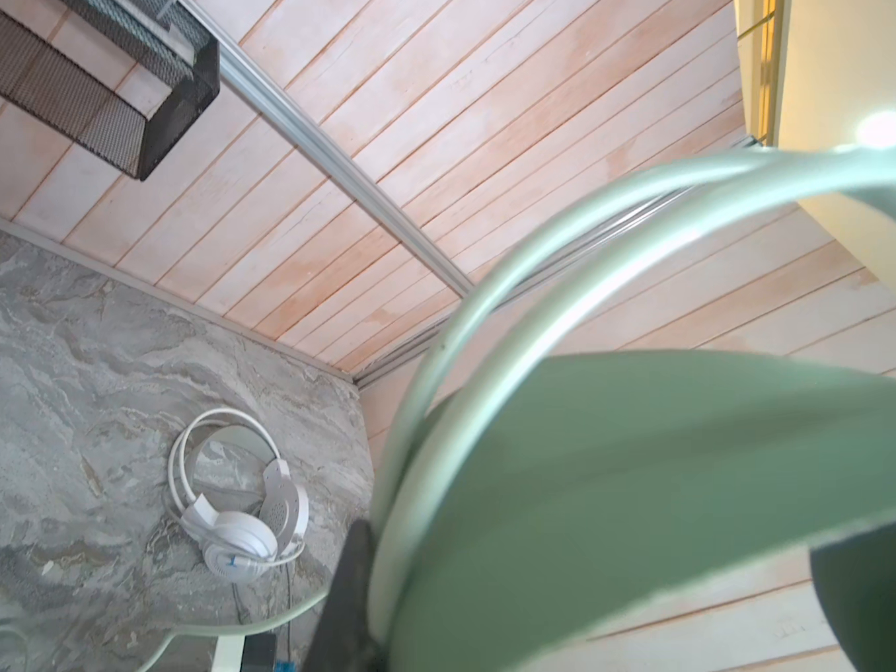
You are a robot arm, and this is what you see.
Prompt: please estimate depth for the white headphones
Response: 0.552m

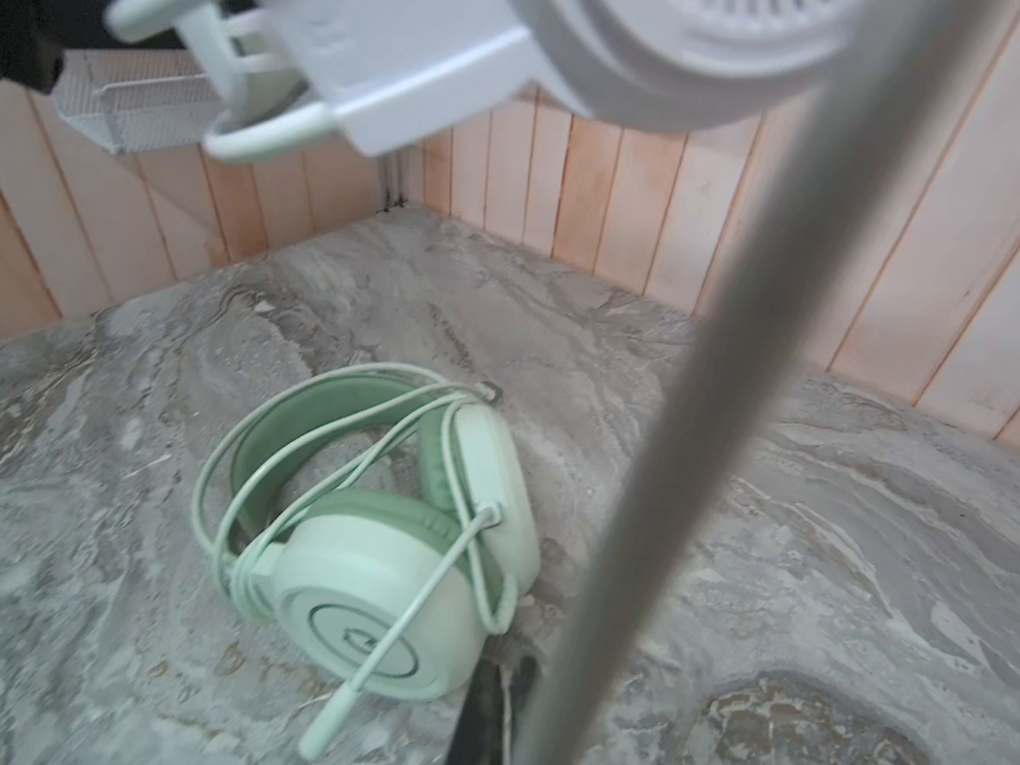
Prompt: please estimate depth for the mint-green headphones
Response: 0.198m

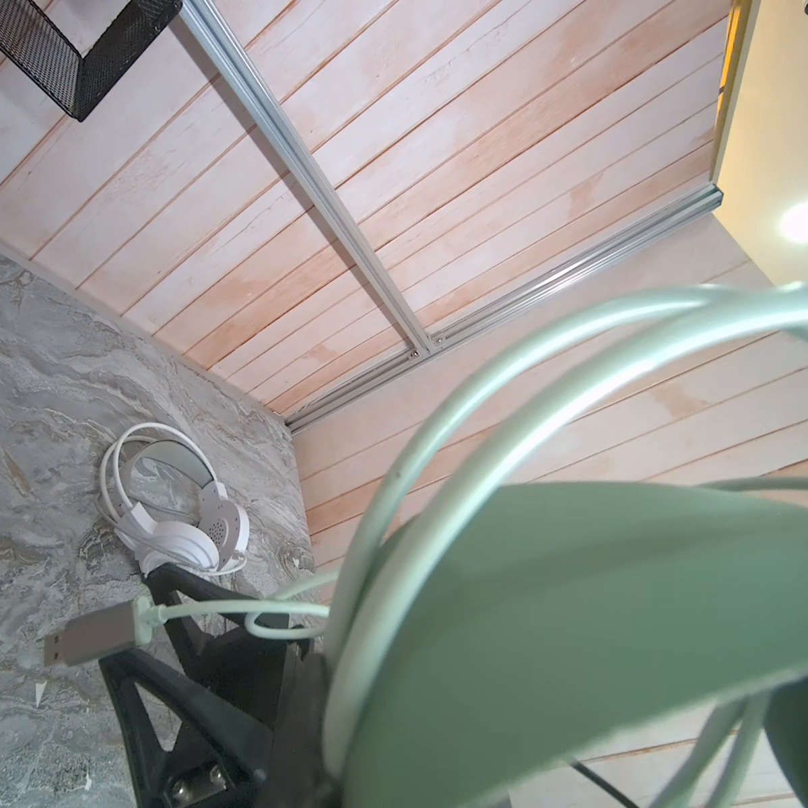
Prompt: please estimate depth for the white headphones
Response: 0.552m

